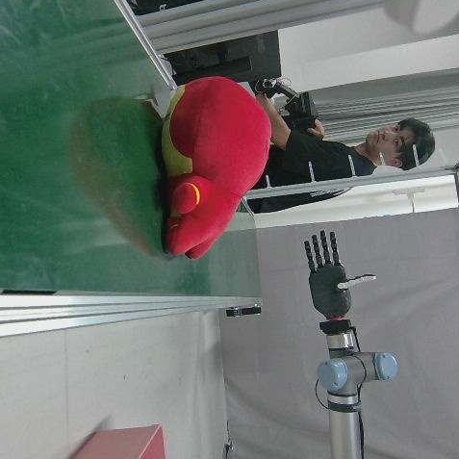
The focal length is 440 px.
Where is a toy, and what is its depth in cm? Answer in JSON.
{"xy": [216, 129], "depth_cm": 42.9}
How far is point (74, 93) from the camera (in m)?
0.28
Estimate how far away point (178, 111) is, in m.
0.45
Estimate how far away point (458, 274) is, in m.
1.51
